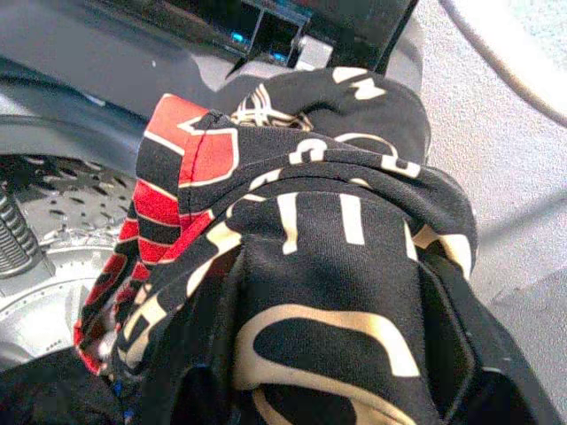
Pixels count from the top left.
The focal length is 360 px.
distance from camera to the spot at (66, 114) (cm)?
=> 31.1 cm
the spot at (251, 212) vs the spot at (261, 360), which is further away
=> the spot at (251, 212)
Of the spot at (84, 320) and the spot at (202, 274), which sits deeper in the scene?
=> the spot at (84, 320)
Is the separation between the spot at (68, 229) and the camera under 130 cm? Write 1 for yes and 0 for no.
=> 1
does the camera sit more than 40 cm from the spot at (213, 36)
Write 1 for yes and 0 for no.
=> 0
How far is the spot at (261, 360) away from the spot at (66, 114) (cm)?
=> 31.8 cm
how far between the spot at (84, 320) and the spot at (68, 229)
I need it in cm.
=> 36.7 cm
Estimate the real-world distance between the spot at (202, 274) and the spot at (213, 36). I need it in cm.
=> 13.3 cm
